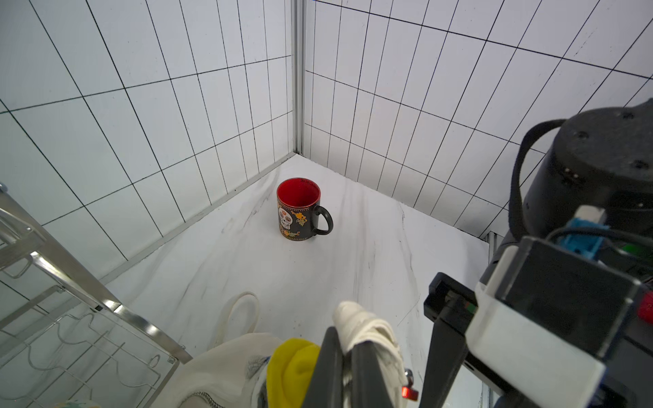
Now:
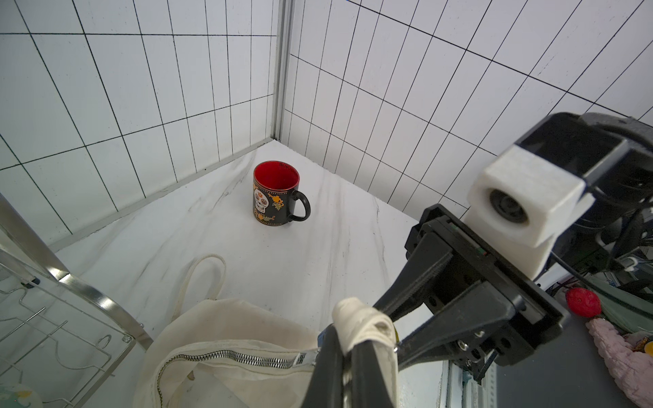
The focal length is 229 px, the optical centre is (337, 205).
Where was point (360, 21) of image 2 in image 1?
[370, 28]
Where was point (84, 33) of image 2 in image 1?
[124, 87]
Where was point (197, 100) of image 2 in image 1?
[223, 129]
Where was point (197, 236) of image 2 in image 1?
[229, 256]
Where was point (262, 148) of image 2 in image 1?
[285, 164]
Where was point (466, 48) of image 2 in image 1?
[486, 39]
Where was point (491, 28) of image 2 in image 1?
[513, 14]
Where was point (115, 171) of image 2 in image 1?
[157, 202]
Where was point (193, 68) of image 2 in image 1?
[217, 100]
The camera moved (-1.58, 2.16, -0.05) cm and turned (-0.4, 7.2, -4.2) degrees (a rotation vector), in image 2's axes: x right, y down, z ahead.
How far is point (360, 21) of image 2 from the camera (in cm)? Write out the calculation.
In image 1: (370, 28)
Lens distortion: small, but non-square pixels can throw off triangulation
Depth by eye ≈ 57.4 cm
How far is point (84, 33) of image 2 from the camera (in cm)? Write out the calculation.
In image 1: (124, 87)
Lens distortion: small, but non-square pixels can throw off triangulation
Depth by eye ≈ 32.6 cm
